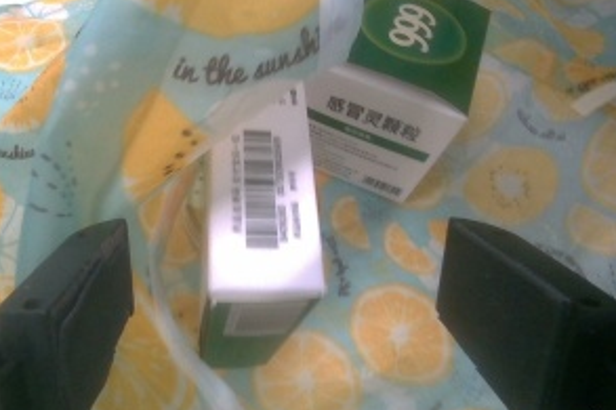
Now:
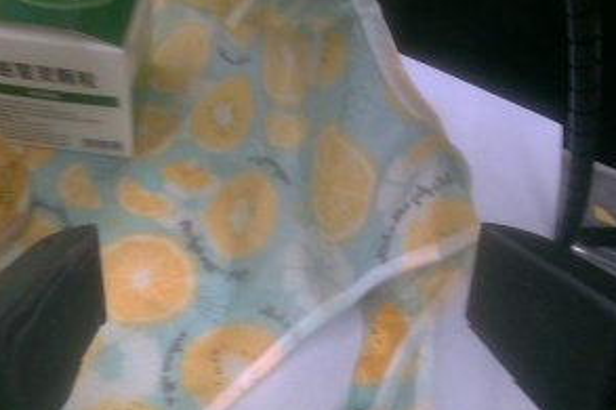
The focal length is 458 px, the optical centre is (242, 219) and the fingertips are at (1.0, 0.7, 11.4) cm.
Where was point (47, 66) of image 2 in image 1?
[379, 112]
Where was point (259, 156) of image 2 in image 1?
[551, 247]
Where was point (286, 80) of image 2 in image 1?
out of view
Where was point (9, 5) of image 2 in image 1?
[366, 48]
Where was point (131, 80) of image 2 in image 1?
[447, 141]
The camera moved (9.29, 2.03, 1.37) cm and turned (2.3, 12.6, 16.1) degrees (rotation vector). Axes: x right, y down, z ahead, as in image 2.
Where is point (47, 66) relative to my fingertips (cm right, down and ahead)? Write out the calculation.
Match in image 1: (379, 112)
Lens distortion: small
Without the rotation = (379, 112) rotated by (-2.3, -12.6, -16.1) degrees = (244, 116)
Disparity in x = 244 - 47 = 197 px
Pixels from centre = 244 - 242 = 2 px
Depth = (focal length * move right - pixels from centre * move ahead) / disparity = (458 * 9.29 - 2 * 1.37) / 197 = (4254.82 - 2.74) / 197 = 4252.08 / 197 = 21.6 cm
Right of the camera = (x - centre x) * depth / focal length = (47 - 242) * 21.6 / 458 = -9.2 cm
Down from the camera = (y - centre y) * depth / focal length = (66 - 219) * 21.6 / 458 = -7.2 cm
Offset = (right, down, depth) - fingertips = (-9.2, -7.2, 21.6) - (1.0, 0.7, 11.4) = (-10.2, -7.9, 10.2) cm
If I closed now, would that point be between the fingertips? no
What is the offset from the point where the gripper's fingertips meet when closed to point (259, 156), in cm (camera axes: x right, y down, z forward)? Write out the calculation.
Match in image 1: (551, 247)
Lens distortion: small
Without the rotation = (551, 247) rotated by (-2.3, -12.6, -16.1) degrees = (421, 197)
Disparity in x = 421 - 259 = 162 px
Pixels from centre = 421 - 242 = 179 px
Depth = (focal length * move right - pixels from centre * move ahead) / disparity = (458 * 9.29 - 179 * 1.37) / 162 = (4254.82 - 245.23) / 162 = 4009.59 / 162 = 24.8 cm
Right of the camera = (x - centre x) * depth / focal length = (259 - 242) * 24.8 / 458 = 0.9 cm
Down from the camera = (y - centre y) * depth / focal length = (156 - 219) * 24.8 / 458 = -3.4 cm
Offset = (right, down, depth) - fingertips = (0.9, -3.4, 24.8) - (1.0, 0.7, 11.4) = (-0.1, -4.1, 13.4) cm
If I closed now, would that point be between the fingertips? no
